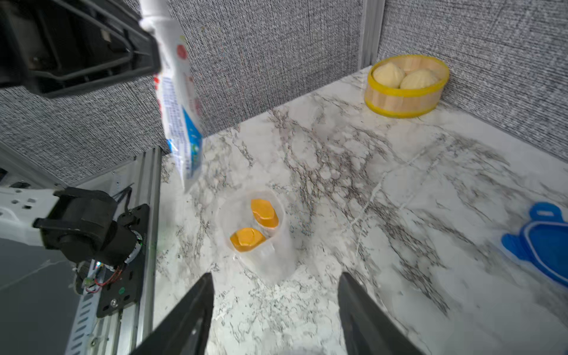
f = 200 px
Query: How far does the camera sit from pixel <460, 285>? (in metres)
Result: Around 0.262 metres.
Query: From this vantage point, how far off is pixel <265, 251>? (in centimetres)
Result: Around 20.9 centimetres.
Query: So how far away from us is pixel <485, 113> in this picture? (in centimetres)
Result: Around 43.5 centimetres.
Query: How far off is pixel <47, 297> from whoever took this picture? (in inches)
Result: Around 15.0 inches.
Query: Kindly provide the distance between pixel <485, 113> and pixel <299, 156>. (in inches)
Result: Around 16.3 inches.
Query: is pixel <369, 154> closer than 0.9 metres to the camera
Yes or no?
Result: Yes.
